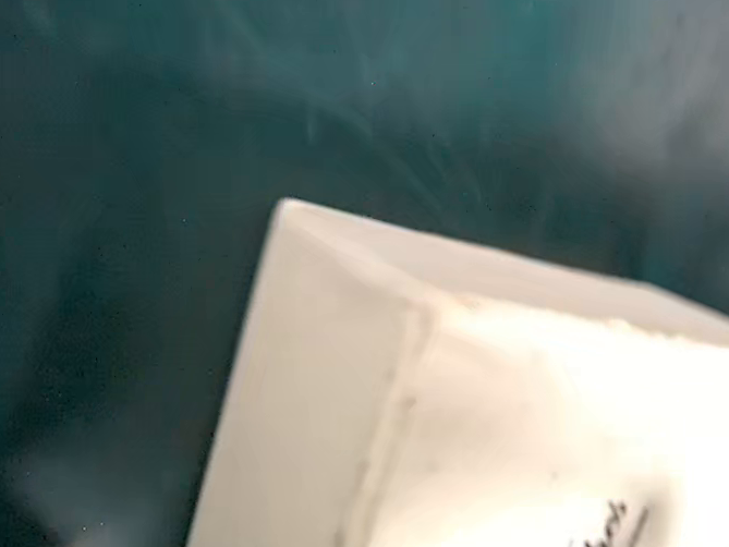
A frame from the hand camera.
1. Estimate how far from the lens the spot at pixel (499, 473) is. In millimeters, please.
80mm.
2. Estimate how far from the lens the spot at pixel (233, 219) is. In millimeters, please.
90mm.
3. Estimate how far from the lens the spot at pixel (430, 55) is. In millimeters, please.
96mm.
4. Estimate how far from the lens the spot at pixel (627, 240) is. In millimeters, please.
125mm.
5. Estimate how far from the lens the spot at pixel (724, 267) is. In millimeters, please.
142mm.
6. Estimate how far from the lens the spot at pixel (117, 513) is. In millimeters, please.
93mm.
